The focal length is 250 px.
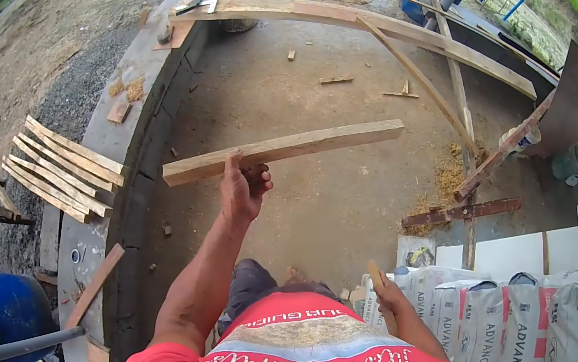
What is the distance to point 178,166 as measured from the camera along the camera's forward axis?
1.365 ft

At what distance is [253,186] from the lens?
17.97 inches

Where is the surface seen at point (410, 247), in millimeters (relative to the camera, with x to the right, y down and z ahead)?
(643, 349, 1208)

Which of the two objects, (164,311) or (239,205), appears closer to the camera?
(164,311)

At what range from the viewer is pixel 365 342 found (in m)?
0.240

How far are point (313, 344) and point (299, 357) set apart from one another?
3.5cm

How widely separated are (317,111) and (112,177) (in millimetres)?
1221

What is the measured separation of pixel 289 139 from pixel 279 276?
3.321ft

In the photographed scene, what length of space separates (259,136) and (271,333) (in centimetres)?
133.4

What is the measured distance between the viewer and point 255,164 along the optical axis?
1.524ft

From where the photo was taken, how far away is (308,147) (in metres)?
0.460

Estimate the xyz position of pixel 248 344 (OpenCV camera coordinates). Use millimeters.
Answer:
(-50, 182, 241)

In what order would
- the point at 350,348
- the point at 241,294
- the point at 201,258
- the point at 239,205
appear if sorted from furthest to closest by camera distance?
the point at 241,294 → the point at 239,205 → the point at 201,258 → the point at 350,348

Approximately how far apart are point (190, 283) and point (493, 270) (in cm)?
109.3

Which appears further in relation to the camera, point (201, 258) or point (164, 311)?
point (201, 258)

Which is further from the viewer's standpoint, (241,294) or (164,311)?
(241,294)

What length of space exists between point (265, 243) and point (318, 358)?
112.0 centimetres

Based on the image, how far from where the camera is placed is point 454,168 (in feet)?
4.781

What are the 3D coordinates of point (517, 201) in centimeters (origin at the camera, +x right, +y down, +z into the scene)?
(89.6, 5.8, 69.3)

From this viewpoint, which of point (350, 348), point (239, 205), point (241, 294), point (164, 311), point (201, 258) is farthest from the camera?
point (241, 294)

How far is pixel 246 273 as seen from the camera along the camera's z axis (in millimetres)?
723

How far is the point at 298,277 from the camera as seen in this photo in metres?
1.227

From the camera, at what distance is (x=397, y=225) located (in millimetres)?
1346
